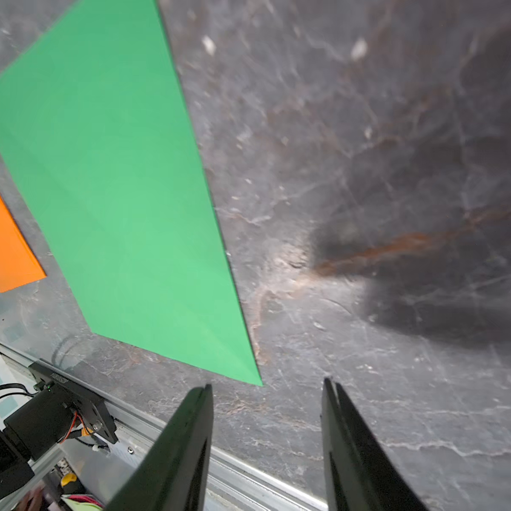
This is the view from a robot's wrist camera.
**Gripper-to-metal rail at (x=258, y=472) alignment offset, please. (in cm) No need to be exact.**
0 cm to the left, 14 cm down.

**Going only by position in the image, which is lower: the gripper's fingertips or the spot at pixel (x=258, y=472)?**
The spot at pixel (x=258, y=472).

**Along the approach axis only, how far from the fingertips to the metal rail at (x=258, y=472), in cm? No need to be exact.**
Approximately 6 cm.

